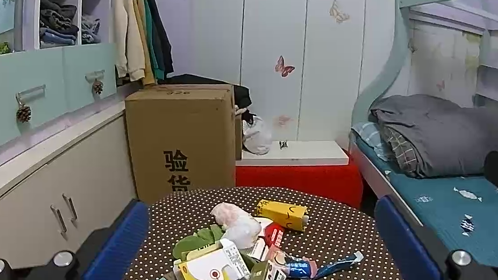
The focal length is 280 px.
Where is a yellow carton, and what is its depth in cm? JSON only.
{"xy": [287, 215], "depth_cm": 47.5}
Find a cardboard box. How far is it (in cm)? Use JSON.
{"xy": [180, 129], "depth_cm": 109.1}
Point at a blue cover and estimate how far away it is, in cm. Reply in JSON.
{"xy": [471, 213], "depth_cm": 89.2}
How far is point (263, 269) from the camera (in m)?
0.346
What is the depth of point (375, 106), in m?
1.731
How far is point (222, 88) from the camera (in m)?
1.281
